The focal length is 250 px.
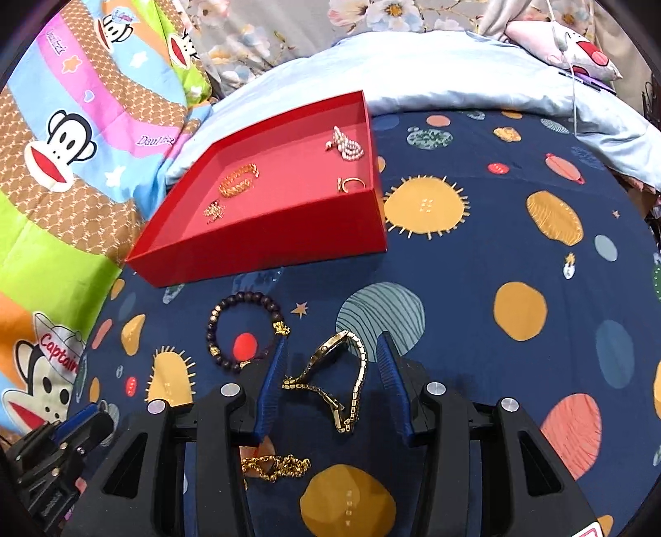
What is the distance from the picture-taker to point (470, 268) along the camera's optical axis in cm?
13.5

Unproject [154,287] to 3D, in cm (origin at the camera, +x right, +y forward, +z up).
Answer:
(-19.6, 23.4, -1.0)

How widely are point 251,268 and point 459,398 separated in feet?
0.527

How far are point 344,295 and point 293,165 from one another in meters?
0.196

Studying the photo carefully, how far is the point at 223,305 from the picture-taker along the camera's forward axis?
177mm

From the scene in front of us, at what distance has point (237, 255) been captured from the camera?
17.3 centimetres

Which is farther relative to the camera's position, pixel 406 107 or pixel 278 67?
pixel 278 67

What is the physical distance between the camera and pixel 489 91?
0.228m

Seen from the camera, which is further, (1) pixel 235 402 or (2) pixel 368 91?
(2) pixel 368 91

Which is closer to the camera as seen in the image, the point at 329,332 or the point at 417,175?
the point at 329,332

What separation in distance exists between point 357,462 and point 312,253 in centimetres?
12.6

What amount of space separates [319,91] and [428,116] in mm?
213

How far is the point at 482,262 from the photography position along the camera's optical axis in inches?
5.31

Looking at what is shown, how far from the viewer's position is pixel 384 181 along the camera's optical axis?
205mm

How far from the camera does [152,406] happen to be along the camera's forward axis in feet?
0.203

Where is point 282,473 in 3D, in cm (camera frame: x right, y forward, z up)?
(-2.5, 10.1, -10.0)

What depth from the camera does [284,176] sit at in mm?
267

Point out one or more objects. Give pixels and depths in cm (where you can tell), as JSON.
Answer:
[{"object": "gold ring", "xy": [351, 184]}, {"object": "light blue pillow", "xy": [454, 70]}, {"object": "gold watch", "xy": [339, 379], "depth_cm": 12.5}]
